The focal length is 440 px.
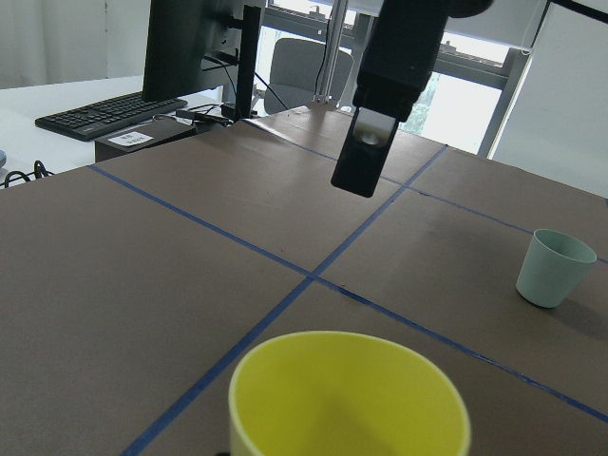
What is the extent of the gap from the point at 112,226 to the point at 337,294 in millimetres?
290

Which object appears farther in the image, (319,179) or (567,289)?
(319,179)

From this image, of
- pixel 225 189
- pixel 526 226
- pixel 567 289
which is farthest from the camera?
pixel 526 226

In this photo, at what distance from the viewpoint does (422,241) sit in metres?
0.680

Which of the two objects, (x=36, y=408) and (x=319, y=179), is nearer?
(x=36, y=408)

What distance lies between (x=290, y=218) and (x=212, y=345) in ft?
0.919

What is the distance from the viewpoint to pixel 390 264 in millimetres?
603

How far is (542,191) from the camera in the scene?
100.8 cm

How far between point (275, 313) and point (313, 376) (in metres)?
0.306

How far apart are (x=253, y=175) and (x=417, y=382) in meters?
0.641

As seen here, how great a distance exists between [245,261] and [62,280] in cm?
19.8

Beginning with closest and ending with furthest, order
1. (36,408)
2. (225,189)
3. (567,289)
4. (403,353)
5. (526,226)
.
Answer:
1. (403,353)
2. (36,408)
3. (567,289)
4. (225,189)
5. (526,226)

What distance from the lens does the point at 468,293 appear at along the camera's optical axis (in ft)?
1.895

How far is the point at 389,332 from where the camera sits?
0.479 m

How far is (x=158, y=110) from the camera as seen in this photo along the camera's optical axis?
1216 millimetres

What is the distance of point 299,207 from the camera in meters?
0.695

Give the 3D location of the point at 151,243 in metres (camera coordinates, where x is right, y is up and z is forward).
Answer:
(-0.185, -0.017, 0.535)

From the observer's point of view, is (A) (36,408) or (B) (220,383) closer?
(A) (36,408)

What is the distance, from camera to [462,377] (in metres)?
0.442

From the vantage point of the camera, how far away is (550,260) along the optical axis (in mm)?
549

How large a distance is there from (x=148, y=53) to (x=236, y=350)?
66.0 cm

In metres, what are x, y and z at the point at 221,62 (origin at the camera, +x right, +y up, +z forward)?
(-0.198, 0.404, 1.063)

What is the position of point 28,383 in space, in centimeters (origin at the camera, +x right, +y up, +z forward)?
(-21.6, -12.0, 34.3)
